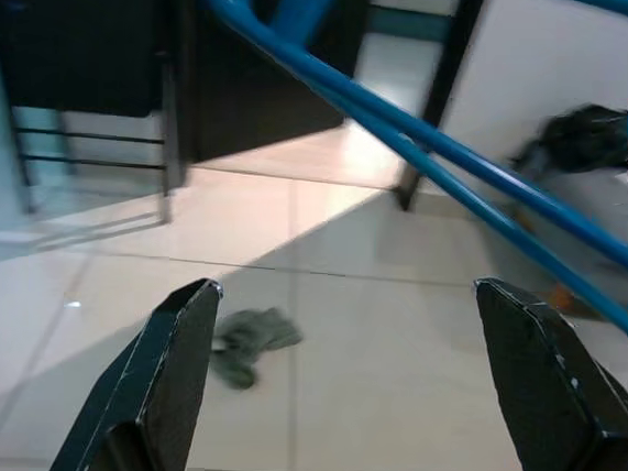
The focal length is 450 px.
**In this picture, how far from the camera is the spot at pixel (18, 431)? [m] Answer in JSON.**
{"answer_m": 0.799}

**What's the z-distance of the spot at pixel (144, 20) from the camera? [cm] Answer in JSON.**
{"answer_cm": 99.1}

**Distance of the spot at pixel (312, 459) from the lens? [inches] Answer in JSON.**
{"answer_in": 32.8}

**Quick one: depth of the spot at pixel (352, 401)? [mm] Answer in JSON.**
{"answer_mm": 919}

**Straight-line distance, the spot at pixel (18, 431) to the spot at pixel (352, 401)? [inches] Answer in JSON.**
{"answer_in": 24.5}

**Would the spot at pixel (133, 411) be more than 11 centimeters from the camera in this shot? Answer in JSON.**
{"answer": false}

